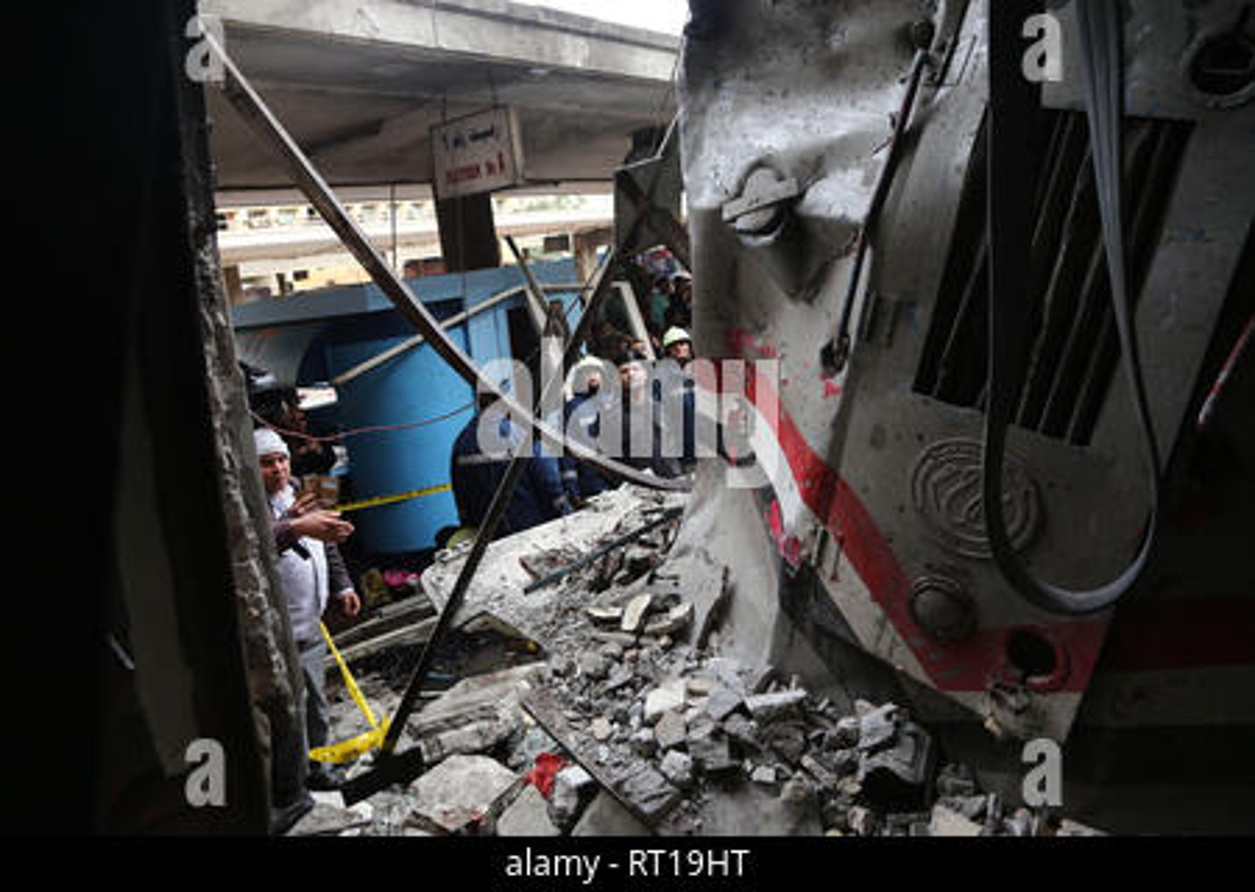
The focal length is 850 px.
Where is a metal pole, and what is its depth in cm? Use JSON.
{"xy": [394, 285], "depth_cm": 402.2}
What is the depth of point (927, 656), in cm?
366.9
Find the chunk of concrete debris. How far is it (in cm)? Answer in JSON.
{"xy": [461, 790], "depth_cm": 415.3}
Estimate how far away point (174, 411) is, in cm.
215.6
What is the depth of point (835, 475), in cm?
388.2
